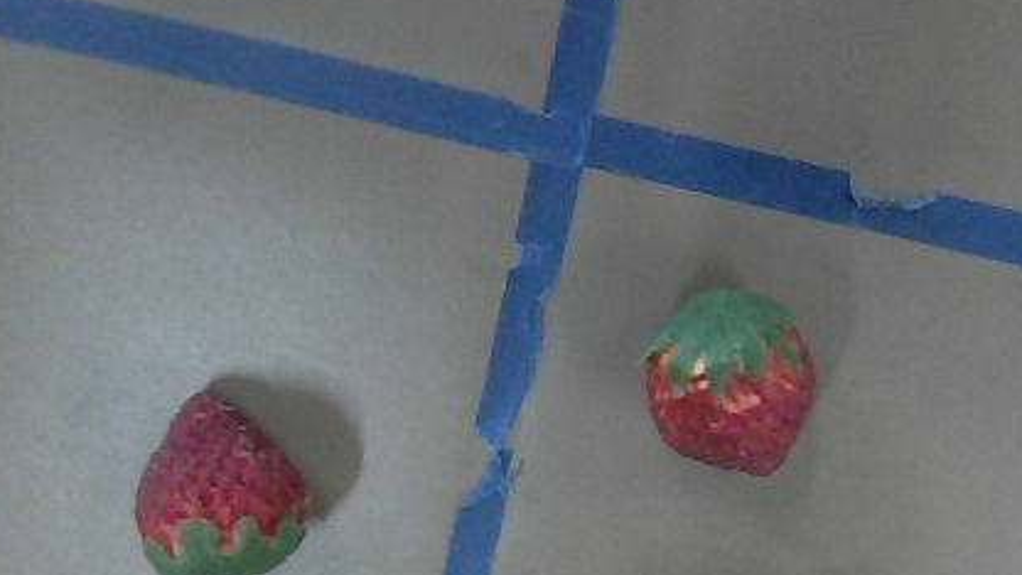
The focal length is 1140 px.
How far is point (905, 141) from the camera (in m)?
0.208
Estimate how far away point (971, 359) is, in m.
0.221
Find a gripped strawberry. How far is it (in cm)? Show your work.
Pixel: (219, 500)
Endpoints: (153, 562), (273, 442)
Span in the image = √((273 - 153)² + (562 - 442)²) = 170 px
Physical span ≈ 3.0 cm
Depth = focal length · physical span / span in the image = 1140 · 3.0 / 170 = 20.1 cm
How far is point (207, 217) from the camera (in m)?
0.216
